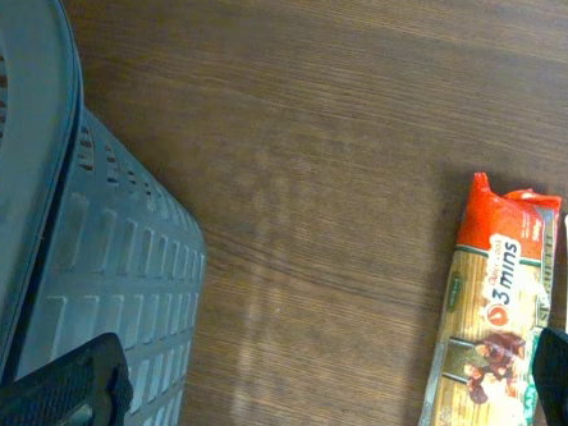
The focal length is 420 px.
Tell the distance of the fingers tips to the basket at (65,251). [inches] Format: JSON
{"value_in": 4.4}
